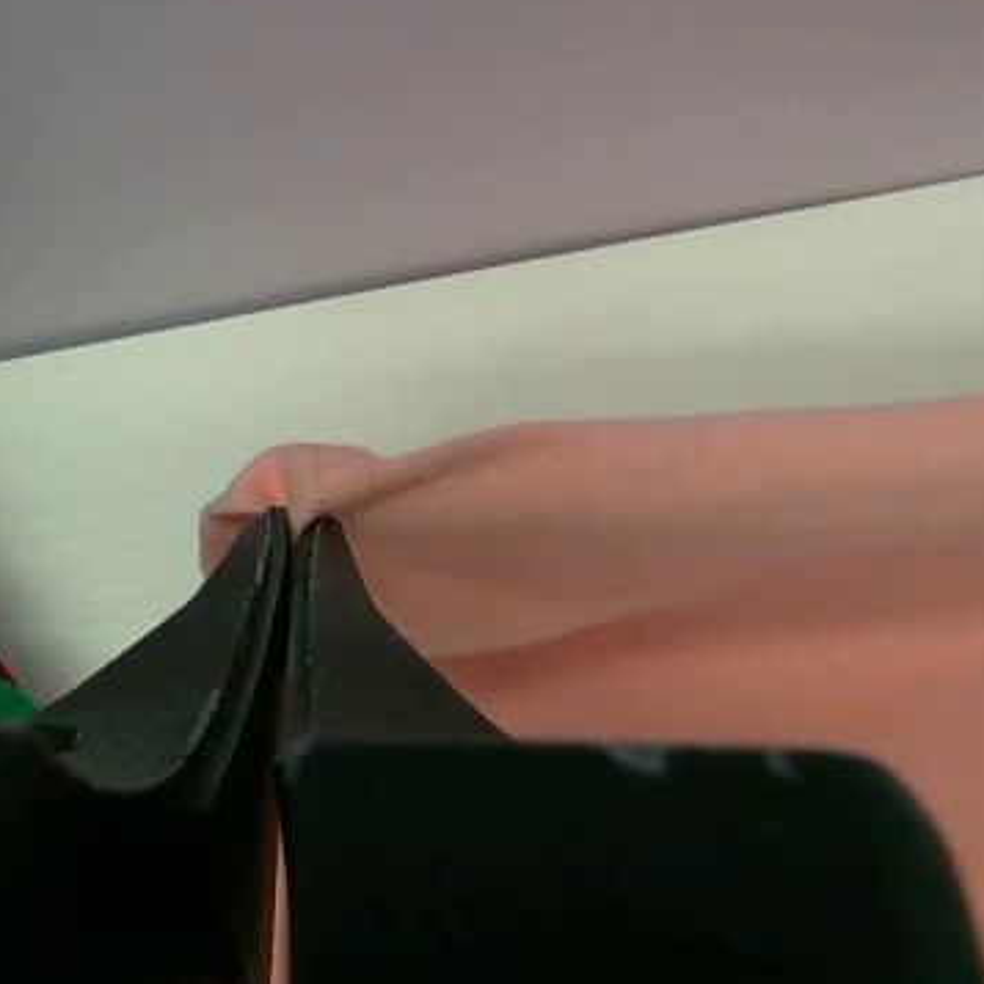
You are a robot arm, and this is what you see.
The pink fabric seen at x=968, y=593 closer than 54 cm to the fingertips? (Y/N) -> Y.
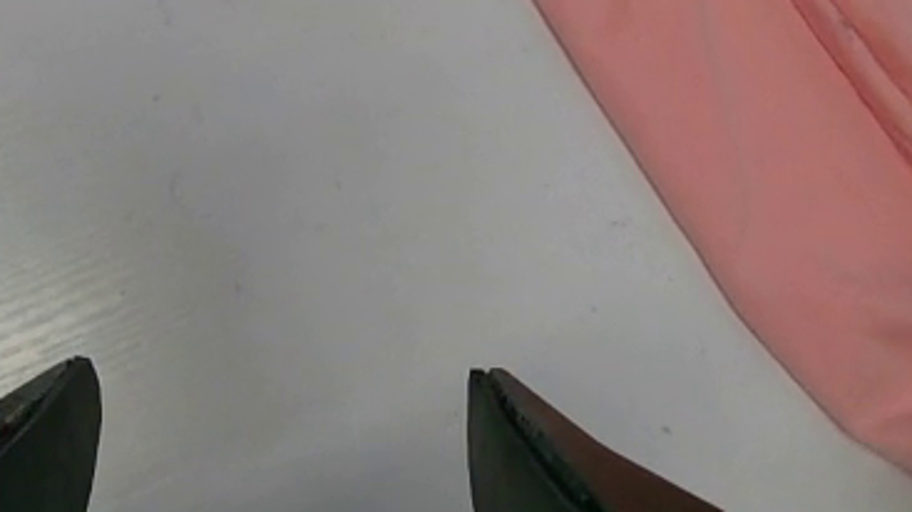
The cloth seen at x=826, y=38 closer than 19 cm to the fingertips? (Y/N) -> N.
